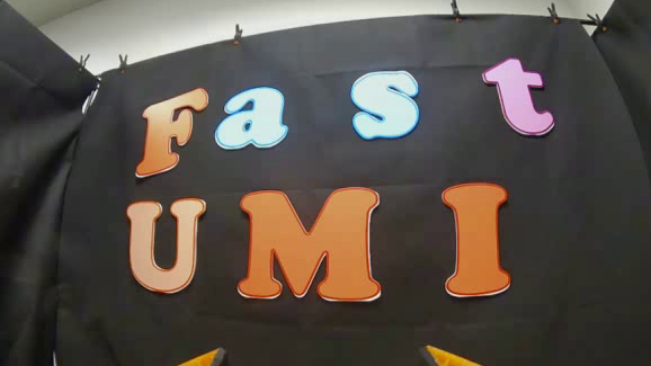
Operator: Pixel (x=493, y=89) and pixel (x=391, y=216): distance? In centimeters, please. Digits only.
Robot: 47.9
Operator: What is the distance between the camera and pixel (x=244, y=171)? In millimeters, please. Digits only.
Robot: 910
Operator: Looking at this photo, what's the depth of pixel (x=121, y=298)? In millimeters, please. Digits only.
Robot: 851
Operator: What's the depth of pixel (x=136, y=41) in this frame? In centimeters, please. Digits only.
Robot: 173.4
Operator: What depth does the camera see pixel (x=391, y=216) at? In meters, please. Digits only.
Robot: 0.791
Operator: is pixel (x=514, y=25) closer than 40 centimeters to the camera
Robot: No
